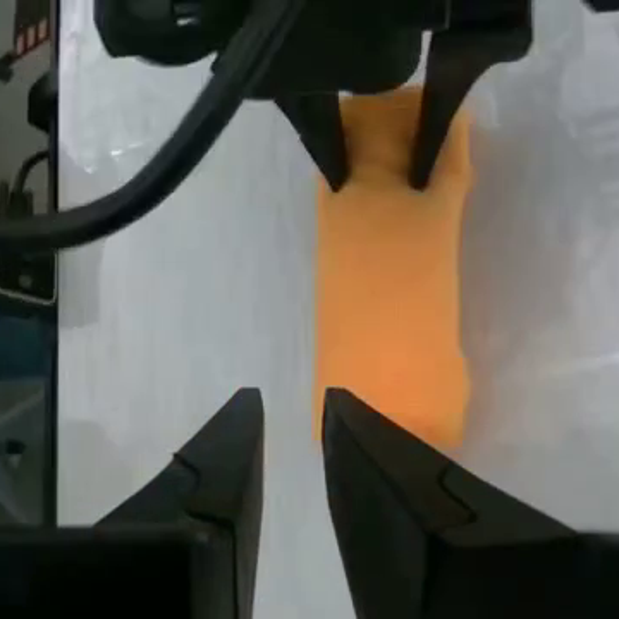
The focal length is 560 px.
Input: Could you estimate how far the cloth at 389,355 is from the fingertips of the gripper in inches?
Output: 5.0 in
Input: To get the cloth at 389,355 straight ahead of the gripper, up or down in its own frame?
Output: down
